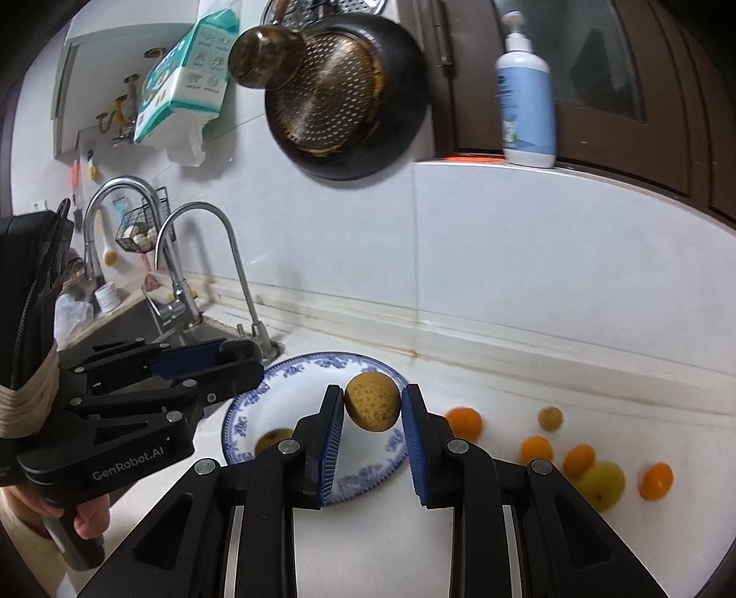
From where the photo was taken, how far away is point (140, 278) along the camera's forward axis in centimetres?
78.9

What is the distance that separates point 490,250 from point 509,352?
0.122 metres

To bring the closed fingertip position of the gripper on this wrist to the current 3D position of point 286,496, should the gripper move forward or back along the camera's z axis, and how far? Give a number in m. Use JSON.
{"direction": "back", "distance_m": 0.071}

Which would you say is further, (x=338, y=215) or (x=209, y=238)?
(x=209, y=238)

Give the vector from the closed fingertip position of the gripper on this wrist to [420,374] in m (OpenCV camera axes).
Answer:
(0.058, 0.036, 0.215)

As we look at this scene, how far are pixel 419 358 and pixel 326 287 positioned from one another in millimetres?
172

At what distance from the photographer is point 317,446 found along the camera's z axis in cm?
7.7

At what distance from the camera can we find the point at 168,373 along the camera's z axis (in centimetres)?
13.6

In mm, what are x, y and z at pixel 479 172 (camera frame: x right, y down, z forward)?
(106, -143, 242)

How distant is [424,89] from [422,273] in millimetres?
211

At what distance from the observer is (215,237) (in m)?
0.509

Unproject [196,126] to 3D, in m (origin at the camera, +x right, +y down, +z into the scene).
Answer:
(-0.278, -0.300, 0.308)

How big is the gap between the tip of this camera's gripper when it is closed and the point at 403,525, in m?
0.144

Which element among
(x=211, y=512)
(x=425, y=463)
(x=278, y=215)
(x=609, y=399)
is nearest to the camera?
(x=211, y=512)

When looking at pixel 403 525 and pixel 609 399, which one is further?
pixel 609 399

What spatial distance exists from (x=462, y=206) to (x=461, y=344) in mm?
165

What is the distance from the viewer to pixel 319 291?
0.431 meters

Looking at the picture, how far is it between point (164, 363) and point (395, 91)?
11.39 inches

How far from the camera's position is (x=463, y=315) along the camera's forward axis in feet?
1.088

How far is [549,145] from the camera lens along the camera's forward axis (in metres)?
0.203

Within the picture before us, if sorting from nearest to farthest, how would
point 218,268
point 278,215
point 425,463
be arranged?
point 425,463
point 278,215
point 218,268

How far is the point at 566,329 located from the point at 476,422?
0.508ft

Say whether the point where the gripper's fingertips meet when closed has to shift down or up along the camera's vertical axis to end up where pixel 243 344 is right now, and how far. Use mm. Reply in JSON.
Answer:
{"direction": "up", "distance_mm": 20}

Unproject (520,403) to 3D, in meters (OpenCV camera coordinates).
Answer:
(0.168, 0.099, 0.281)

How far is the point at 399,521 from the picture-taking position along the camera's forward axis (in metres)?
0.186

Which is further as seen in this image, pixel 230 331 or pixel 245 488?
pixel 230 331

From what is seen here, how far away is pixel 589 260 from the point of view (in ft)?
0.735
